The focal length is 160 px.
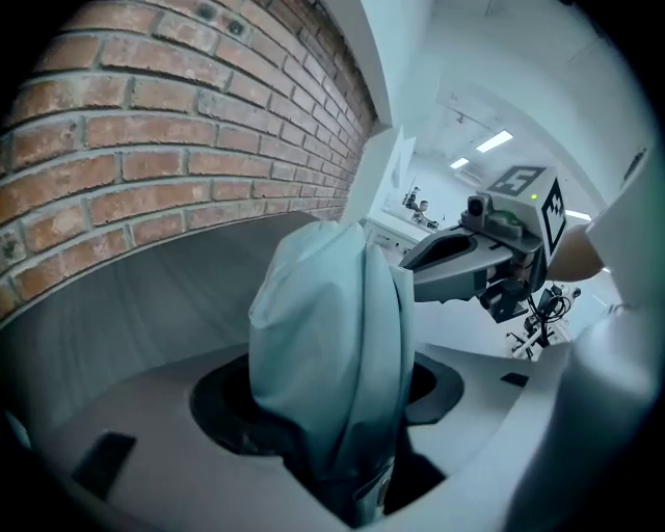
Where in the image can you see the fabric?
(333, 343)

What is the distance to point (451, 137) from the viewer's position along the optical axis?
8.021 feet

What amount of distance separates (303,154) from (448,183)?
16.232 ft

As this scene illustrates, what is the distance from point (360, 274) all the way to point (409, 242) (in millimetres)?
1055

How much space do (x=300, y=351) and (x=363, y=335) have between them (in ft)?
0.10

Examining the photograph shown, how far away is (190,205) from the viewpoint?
0.25 m

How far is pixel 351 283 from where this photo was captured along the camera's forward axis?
7.4 centimetres

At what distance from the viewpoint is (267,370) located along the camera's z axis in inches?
2.37

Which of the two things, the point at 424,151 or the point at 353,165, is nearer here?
the point at 353,165

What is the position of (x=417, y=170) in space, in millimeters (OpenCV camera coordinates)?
(2432, -2643, 3786)

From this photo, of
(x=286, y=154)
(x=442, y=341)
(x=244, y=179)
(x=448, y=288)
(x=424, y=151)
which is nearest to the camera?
(x=448, y=288)

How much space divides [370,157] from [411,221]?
142.7 cm

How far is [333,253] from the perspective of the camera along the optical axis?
0.254 feet

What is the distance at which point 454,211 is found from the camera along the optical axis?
373.0 centimetres

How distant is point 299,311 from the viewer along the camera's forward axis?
6.6 centimetres

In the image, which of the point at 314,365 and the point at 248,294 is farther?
the point at 248,294

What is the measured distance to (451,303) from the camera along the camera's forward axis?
0.38 metres

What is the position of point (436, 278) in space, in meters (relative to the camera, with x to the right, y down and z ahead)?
(0.081, 0.012, 0.108)
